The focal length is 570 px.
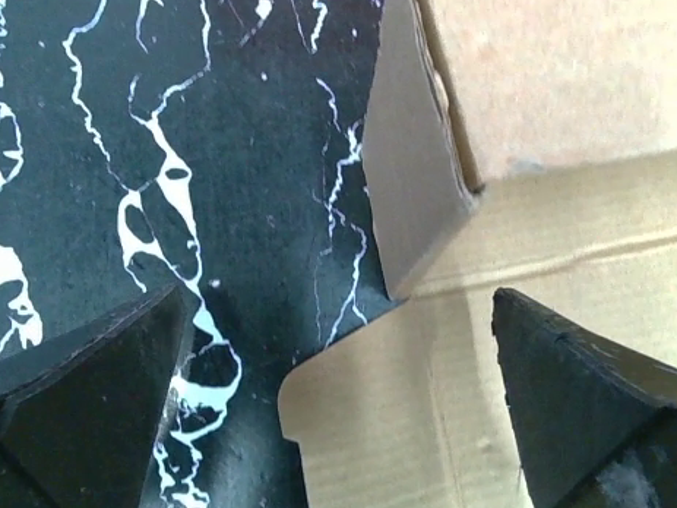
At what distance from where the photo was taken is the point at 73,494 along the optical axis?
0.094 meters

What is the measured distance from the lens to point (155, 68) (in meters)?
0.188

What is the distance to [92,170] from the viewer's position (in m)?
0.180

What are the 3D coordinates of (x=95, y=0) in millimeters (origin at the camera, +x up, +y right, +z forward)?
(87, -83, 191)

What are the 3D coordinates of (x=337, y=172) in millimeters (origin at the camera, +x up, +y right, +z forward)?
(27, 0, 184)

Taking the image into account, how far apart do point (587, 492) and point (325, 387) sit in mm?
88

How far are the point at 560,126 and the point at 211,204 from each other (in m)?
0.117

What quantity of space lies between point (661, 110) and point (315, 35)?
12.8 centimetres

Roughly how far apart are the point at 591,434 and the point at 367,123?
0.326 ft

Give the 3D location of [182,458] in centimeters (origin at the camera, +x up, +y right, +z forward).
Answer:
(-5.9, -4.5, 16.6)

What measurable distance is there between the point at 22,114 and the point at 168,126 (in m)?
0.048

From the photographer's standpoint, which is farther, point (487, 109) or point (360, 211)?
point (360, 211)

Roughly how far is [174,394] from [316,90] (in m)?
0.106

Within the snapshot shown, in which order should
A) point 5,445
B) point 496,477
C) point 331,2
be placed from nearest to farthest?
1. point 5,445
2. point 496,477
3. point 331,2

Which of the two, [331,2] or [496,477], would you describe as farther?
[331,2]

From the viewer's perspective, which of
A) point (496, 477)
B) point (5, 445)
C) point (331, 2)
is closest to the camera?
point (5, 445)

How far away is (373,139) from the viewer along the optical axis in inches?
6.17

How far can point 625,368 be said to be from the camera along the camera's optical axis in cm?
9.2

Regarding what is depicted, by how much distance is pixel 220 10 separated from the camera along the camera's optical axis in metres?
0.192

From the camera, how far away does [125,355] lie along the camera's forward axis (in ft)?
0.374

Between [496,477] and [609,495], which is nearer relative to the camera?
[609,495]

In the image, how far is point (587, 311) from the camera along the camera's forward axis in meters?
0.177

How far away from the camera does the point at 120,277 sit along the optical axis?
175 millimetres
